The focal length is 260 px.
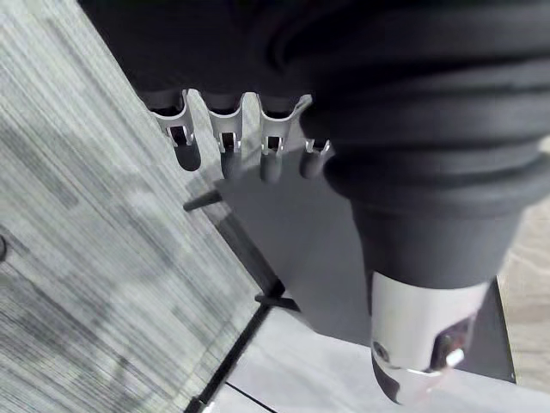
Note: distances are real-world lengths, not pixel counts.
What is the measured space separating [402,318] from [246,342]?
715 mm

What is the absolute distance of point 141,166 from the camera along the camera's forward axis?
2.181 ft

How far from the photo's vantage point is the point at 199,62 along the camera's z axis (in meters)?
0.067

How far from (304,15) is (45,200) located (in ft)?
2.269

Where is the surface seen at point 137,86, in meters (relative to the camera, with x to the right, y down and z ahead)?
(-0.049, -0.043, 0.087)

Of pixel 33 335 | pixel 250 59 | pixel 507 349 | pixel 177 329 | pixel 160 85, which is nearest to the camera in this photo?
pixel 250 59

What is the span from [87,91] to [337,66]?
29.47 inches

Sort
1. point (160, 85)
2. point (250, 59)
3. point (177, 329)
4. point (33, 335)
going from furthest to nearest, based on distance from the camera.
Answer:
point (177, 329)
point (33, 335)
point (160, 85)
point (250, 59)

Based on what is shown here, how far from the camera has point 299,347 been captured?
2.049ft

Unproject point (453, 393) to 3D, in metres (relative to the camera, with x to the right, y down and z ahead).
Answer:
(0.268, 0.280, 0.391)

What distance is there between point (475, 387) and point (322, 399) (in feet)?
0.855

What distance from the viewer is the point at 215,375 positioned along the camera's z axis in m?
0.675

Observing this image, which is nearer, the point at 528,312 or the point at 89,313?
the point at 528,312

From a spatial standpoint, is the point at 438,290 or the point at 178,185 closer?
the point at 438,290

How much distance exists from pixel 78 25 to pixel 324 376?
94.7 cm

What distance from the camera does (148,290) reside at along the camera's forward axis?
662mm

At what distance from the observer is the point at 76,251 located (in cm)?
56.2

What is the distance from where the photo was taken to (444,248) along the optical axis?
2.45 inches

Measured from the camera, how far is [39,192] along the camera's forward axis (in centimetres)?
52.3

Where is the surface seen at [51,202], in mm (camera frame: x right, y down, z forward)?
(-481, -22, 538)

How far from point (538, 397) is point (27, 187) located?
0.928 meters

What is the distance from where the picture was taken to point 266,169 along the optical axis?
0.513 ft

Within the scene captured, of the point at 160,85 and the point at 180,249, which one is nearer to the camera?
the point at 160,85
